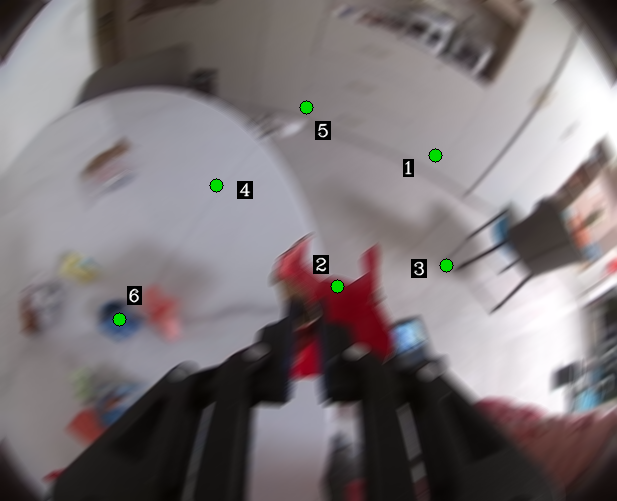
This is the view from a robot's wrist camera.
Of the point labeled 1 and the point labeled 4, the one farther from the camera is the point labeled 1.
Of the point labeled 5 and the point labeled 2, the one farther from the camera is the point labeled 5.
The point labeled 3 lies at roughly 131.3 cm from the camera.
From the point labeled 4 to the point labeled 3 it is 144.9 cm.
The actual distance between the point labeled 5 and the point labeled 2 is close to 182.1 cm.
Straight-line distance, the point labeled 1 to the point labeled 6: 202.0 cm.
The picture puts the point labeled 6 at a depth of 17.7 cm.
